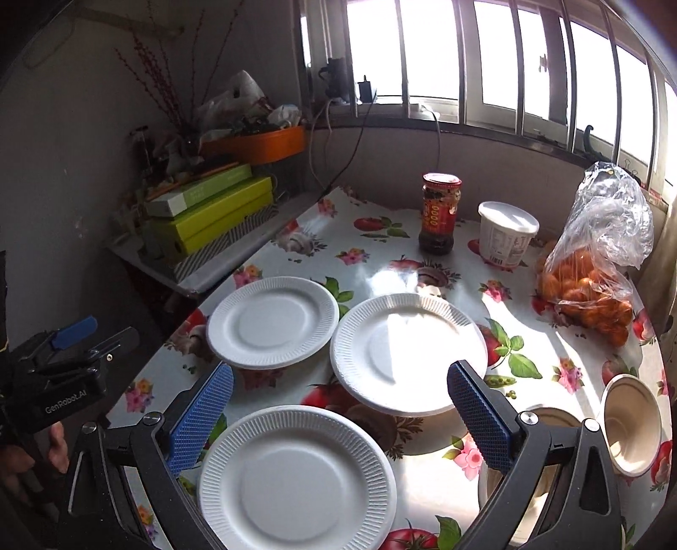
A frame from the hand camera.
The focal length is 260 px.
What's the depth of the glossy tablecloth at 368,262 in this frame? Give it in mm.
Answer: Roughly 435 millimeters from the viewpoint.
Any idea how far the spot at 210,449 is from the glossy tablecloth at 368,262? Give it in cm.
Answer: It's about 35.7 centimeters.
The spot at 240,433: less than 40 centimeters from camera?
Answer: Yes.
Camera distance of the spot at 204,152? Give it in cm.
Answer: About 59.7 centimeters from the camera.
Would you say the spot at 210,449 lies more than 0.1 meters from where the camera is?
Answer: Yes.
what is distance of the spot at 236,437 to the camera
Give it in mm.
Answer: 209 millimeters, roughly.
